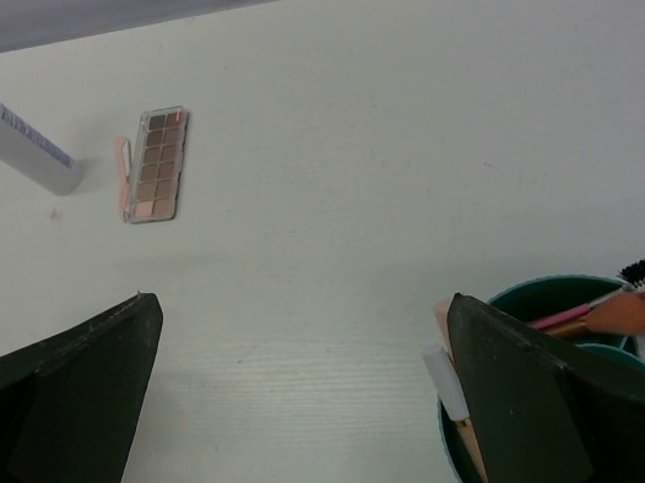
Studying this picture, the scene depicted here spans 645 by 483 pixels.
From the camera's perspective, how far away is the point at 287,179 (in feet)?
1.486

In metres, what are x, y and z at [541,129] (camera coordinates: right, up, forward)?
(0.186, 0.096, 0.416)

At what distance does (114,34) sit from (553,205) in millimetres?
540

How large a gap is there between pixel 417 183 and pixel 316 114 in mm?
126

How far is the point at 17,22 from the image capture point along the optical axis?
0.632 m

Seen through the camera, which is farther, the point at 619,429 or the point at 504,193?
the point at 504,193

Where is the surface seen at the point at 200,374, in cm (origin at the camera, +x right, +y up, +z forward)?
(-10.2, -11.1, 39.9)

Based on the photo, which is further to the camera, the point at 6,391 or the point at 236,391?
the point at 236,391

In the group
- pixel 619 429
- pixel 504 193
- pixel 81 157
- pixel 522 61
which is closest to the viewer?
pixel 619 429

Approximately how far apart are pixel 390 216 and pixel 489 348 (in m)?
0.304

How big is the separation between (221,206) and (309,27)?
22.4 cm

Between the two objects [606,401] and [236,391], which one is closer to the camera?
[606,401]

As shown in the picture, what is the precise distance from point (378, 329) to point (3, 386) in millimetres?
325

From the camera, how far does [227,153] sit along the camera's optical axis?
480 millimetres

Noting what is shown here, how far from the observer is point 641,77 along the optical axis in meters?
0.414

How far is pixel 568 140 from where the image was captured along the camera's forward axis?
1.335 feet

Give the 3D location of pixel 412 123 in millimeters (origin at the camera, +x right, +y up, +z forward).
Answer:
(83, 109, 446)

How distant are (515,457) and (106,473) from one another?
9.1cm

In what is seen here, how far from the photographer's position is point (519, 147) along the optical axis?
414mm

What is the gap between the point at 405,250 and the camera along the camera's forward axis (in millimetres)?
402

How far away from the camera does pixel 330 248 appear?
417 millimetres

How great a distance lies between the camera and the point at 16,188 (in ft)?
1.731

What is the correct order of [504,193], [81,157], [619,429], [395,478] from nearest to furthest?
[619,429]
[395,478]
[504,193]
[81,157]
